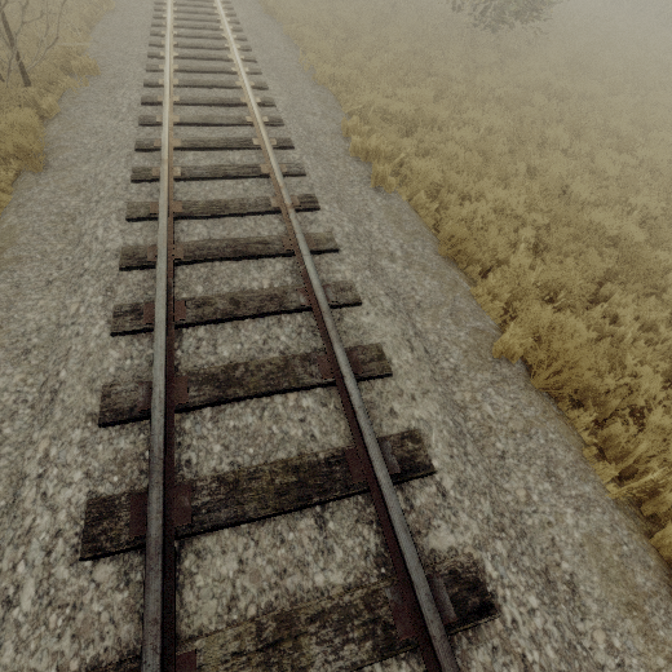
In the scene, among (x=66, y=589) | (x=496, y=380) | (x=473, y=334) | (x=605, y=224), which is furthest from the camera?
(x=605, y=224)

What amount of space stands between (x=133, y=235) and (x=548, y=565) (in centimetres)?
539

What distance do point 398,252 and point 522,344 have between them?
6.51 feet

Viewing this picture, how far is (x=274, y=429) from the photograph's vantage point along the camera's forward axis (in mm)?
3462

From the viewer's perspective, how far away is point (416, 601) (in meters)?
2.52

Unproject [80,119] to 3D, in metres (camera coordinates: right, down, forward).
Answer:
(-4.55, -3.88, 7.55)

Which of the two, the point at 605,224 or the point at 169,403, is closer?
the point at 169,403

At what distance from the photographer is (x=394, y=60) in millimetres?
11630

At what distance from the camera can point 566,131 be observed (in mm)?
9528

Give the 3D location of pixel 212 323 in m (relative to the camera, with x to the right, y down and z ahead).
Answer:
(-1.23, -0.12, 4.21)

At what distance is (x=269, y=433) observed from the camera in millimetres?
3431

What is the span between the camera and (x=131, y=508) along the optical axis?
9.55 feet

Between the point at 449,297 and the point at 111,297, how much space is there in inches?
148

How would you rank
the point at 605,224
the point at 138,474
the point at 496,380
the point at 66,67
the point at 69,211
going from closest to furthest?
the point at 138,474
the point at 496,380
the point at 69,211
the point at 605,224
the point at 66,67

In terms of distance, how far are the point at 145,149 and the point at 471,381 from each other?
6012mm

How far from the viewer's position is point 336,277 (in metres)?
4.87

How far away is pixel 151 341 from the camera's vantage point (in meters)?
4.00

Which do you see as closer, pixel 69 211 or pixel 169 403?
pixel 169 403

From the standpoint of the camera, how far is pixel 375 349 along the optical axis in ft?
13.4

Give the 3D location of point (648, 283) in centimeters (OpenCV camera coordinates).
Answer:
(490, -82, 627)

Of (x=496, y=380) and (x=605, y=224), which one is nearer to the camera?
(x=496, y=380)

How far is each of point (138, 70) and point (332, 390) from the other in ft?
30.5

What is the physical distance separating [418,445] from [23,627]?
2.77 metres
